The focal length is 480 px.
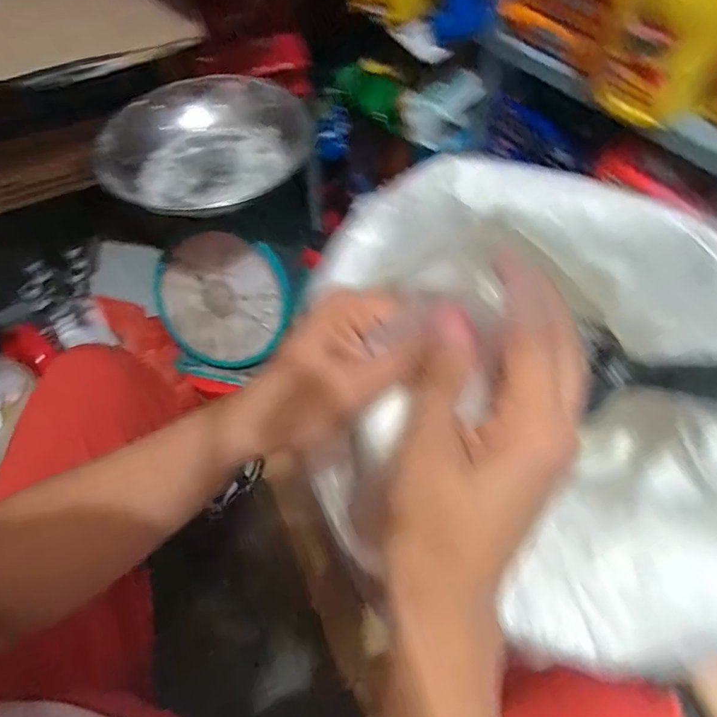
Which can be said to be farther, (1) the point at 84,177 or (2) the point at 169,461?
(1) the point at 84,177

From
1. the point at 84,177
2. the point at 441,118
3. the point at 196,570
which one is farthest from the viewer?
the point at 196,570

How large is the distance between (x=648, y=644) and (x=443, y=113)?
1.753 ft

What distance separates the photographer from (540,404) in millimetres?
168

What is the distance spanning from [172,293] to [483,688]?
62.6 cm

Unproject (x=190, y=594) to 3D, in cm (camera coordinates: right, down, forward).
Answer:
(-26.6, 36.3, 77.3)

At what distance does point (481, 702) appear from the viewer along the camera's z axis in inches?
7.47

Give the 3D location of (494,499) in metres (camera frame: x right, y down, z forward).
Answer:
(0.044, 0.045, 0.171)

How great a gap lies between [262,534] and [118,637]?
0.794 ft

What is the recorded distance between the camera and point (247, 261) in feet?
2.09

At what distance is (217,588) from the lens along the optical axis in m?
0.78

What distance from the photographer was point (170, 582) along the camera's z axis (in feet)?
2.55

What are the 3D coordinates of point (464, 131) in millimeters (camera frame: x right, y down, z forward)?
(131, -286, 590)

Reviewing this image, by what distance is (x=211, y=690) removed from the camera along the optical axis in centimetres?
70.9

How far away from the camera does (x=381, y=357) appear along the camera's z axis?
19.9 cm

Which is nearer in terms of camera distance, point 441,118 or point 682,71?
point 682,71

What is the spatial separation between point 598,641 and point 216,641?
2.123 feet

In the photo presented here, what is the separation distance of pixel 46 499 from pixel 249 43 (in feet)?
2.17

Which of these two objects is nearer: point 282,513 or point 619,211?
point 619,211

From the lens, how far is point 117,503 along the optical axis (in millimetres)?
244

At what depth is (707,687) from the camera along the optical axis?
700 mm

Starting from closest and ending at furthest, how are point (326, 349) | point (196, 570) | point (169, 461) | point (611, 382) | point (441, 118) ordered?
1. point (326, 349)
2. point (169, 461)
3. point (611, 382)
4. point (441, 118)
5. point (196, 570)

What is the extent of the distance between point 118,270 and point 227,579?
2.665 feet
